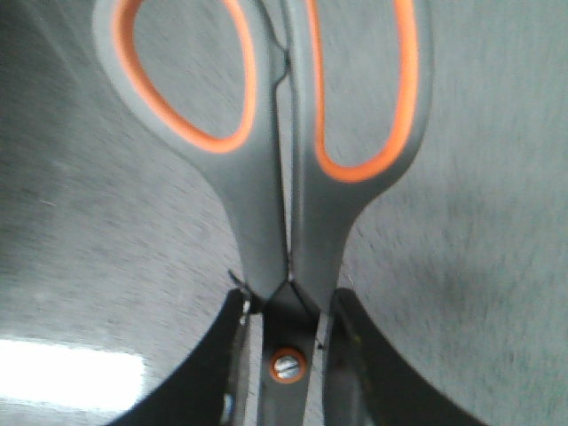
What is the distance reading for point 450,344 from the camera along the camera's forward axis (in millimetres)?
316

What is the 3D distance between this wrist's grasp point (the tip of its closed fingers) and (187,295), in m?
0.20

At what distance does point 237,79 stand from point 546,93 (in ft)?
0.86

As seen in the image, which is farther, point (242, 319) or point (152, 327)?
point (152, 327)

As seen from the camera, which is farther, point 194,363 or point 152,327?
point 152,327

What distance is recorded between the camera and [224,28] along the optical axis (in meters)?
0.34

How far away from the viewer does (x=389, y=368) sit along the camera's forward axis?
0.243ft

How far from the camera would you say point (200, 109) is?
32.6cm

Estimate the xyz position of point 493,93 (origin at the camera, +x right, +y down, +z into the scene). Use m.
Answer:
(0.173, -0.092, 0.366)

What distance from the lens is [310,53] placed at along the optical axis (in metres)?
0.08

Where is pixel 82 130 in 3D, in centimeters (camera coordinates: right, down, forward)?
(-14.5, -5.1, 30.9)

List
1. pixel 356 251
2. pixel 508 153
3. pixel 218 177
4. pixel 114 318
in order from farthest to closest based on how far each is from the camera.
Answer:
pixel 508 153, pixel 356 251, pixel 114 318, pixel 218 177

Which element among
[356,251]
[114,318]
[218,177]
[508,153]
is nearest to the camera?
[218,177]

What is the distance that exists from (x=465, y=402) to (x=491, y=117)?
0.22 metres

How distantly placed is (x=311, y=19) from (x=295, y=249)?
0.156 feet

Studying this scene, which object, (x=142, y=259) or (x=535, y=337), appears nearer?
(x=142, y=259)

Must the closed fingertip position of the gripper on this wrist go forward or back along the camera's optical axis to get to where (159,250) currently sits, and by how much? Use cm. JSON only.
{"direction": "forward", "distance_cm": 18.3}

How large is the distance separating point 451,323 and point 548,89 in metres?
0.22

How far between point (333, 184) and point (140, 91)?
4.2 cm

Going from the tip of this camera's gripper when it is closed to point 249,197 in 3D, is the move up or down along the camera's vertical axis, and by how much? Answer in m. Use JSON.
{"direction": "up", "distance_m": 0.033}

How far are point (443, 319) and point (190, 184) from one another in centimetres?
20.9

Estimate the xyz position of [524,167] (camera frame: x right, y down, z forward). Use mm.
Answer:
(193, -30, 356)

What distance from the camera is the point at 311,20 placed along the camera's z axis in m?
0.08

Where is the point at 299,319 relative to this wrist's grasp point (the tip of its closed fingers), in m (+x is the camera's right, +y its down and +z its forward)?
(0.002, -0.004, -0.014)

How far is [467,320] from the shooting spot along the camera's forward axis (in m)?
0.32

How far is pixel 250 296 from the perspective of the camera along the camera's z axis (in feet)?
0.34

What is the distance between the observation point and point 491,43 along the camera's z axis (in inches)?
14.75
